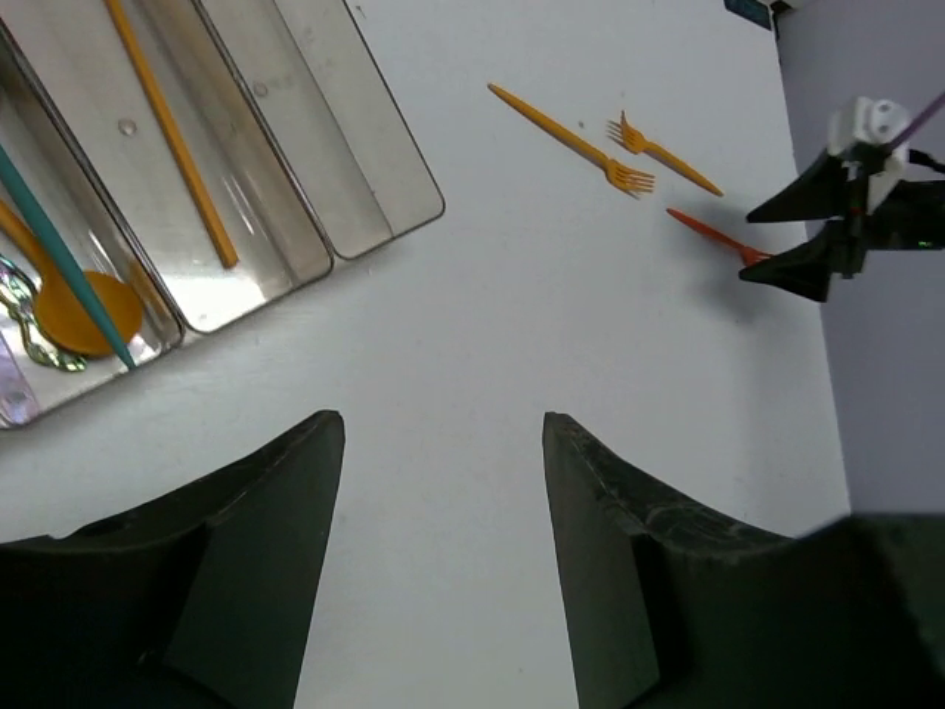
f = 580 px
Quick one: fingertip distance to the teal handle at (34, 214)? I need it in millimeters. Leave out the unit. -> 226
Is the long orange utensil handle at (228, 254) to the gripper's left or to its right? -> left
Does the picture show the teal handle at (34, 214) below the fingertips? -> no
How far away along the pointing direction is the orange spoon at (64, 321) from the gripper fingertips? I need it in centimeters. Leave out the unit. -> 9.6
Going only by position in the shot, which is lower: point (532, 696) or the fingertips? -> point (532, 696)
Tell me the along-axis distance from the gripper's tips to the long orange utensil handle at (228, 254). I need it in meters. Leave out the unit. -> 0.160
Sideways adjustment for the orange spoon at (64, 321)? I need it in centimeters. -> 17.7 to the left
